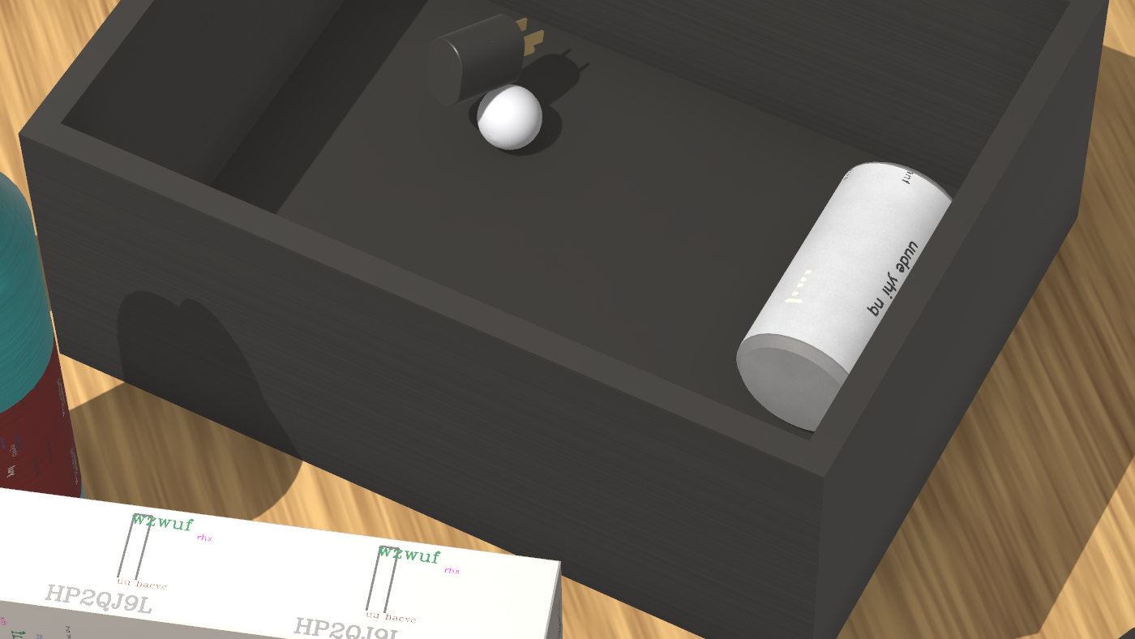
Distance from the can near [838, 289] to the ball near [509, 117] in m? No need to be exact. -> 0.2 m
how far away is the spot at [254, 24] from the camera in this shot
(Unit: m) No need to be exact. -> 2.0 m
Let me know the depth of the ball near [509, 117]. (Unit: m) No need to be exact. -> 2.1 m
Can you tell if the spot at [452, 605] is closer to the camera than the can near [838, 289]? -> Yes
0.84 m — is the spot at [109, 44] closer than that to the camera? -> No
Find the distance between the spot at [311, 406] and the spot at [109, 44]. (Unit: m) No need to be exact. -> 0.2 m
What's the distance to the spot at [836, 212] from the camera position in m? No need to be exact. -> 2.0 m
